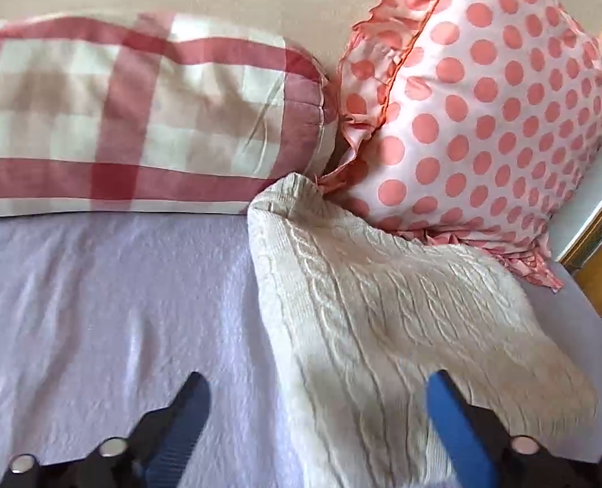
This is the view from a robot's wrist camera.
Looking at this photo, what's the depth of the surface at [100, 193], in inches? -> 8.4 inches.
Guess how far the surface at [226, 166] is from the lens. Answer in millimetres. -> 240 millimetres.
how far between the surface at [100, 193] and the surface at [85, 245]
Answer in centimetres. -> 3.8 centimetres.
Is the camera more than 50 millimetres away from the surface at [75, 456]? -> Yes.
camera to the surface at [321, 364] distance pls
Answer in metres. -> 0.152 metres.
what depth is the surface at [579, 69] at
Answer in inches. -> 10.9 inches.
